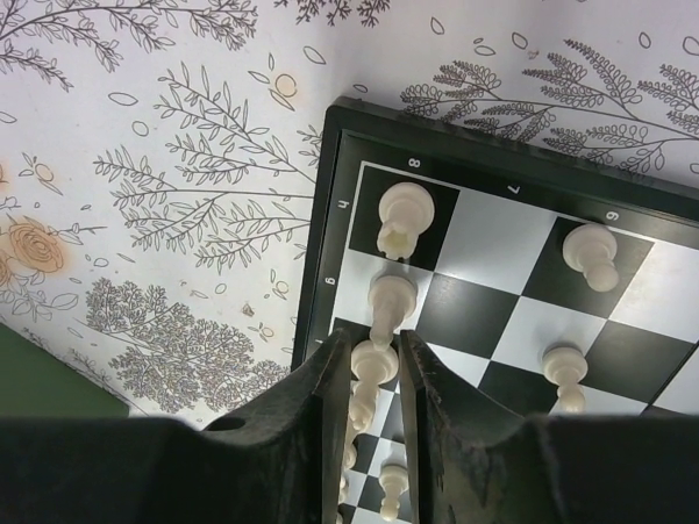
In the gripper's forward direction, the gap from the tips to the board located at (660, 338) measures 6 mm.
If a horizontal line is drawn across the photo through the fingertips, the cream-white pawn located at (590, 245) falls above it.
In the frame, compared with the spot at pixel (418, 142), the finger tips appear lower.
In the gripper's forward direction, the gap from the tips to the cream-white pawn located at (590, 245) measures 16 mm.
